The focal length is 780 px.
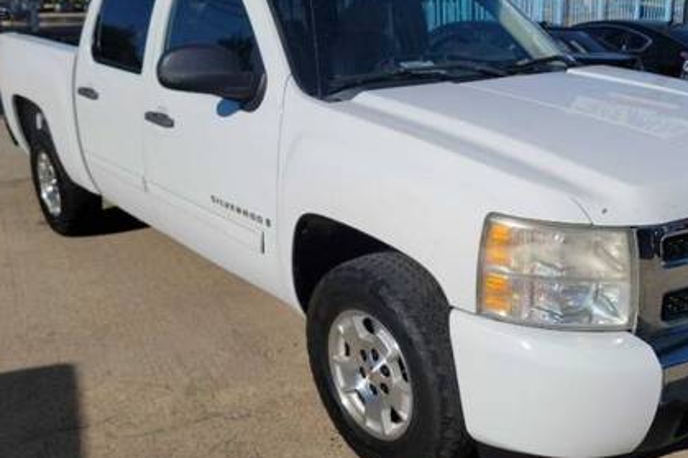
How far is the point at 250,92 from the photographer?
3.15m

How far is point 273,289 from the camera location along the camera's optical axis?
3.33 meters

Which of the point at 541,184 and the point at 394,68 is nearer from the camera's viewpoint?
the point at 541,184

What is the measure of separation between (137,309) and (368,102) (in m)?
2.20

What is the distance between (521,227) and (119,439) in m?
1.91

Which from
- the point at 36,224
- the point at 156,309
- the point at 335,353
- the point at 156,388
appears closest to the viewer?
the point at 335,353

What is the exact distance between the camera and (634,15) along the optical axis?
22530 millimetres

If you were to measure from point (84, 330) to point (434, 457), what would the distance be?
237 cm

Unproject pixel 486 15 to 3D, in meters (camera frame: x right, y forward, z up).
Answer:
(0.72, 3.88, 1.08)

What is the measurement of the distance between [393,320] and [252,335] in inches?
69.0

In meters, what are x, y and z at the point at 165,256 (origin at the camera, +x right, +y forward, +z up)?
(-1.20, 5.33, -0.19)

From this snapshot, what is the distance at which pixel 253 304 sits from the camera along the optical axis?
175 inches

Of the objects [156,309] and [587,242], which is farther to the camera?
[156,309]

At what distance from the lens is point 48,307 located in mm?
4507

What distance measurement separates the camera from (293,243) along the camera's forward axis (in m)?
3.02

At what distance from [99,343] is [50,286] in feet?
3.34

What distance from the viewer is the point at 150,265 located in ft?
17.0

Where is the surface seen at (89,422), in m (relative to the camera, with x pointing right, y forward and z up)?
(-1.04, 3.29, -0.80)

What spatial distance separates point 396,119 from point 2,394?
7.20 ft

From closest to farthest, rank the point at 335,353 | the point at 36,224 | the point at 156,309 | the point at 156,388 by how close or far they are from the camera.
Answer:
the point at 335,353, the point at 156,388, the point at 156,309, the point at 36,224

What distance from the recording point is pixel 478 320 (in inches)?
87.4

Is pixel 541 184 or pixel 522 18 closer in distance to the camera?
pixel 541 184

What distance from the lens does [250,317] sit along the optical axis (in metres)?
4.27
